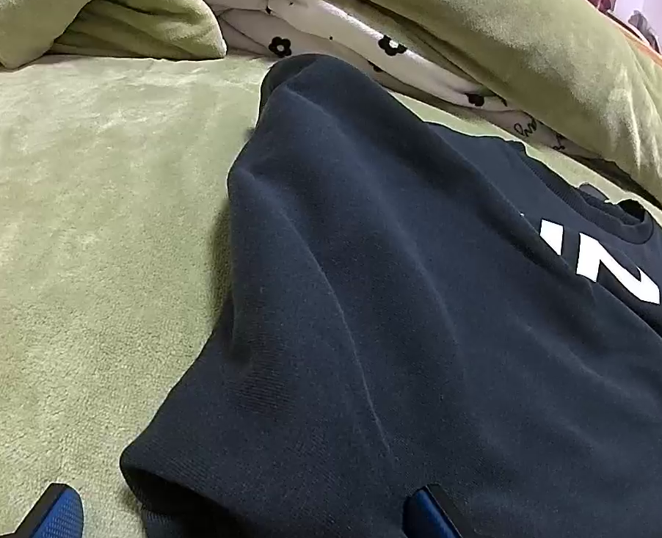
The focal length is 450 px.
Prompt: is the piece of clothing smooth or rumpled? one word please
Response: rumpled

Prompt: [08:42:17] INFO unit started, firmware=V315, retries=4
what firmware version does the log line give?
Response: firmware V315

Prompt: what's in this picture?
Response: a dark sweatshirt with white lettering lies on a fuzzy green surface, with green bedding and a white flowered cloth behind it and blue and black gripper tips at the bottom edge.

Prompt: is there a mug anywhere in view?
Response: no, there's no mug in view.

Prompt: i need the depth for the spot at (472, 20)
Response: About 37 cm

